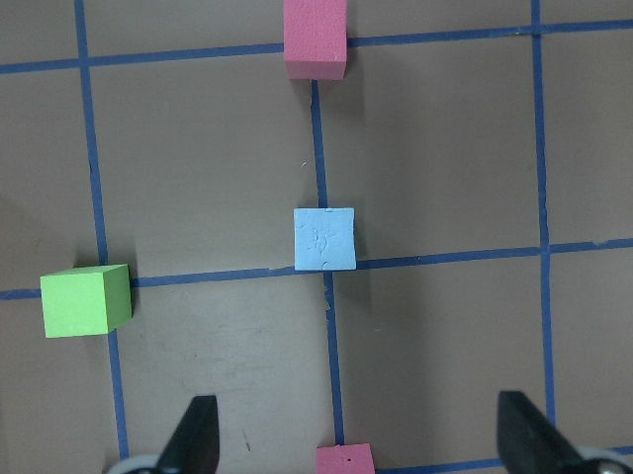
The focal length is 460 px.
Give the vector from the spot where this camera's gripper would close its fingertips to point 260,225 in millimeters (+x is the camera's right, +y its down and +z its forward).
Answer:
(-76, -72, 335)

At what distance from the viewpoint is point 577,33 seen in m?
0.489

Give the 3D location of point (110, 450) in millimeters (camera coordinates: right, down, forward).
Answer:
(-232, 235, 507)

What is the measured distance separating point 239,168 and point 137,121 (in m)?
0.117

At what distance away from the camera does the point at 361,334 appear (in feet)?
1.655

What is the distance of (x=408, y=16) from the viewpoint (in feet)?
1.588

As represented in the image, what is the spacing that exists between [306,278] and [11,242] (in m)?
0.318

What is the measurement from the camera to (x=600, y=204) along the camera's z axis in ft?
1.642

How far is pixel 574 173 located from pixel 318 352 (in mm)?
340

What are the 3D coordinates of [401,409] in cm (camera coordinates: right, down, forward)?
(9.1, 19.0, 51.0)

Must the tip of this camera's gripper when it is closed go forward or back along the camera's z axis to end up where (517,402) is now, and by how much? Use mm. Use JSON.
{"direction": "back", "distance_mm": 26}

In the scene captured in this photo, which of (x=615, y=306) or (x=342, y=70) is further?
(x=615, y=306)

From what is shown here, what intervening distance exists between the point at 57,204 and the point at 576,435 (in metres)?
0.626

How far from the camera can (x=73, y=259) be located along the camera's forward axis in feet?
1.617

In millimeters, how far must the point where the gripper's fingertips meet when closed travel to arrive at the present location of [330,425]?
381

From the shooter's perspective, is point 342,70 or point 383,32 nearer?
point 342,70

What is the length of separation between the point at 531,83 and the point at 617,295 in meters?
0.253

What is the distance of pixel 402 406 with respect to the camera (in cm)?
51.0

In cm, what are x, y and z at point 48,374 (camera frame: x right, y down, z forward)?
(-29.6, 14.9, 50.0)

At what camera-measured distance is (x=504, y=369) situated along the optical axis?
20.07 inches

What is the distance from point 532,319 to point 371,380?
19.1cm

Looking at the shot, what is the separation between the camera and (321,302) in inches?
19.74

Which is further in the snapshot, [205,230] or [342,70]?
[205,230]

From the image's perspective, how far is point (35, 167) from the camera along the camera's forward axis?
1.594 ft

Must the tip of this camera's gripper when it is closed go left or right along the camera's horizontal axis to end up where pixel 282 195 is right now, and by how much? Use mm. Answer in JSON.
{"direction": "left", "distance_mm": 52}
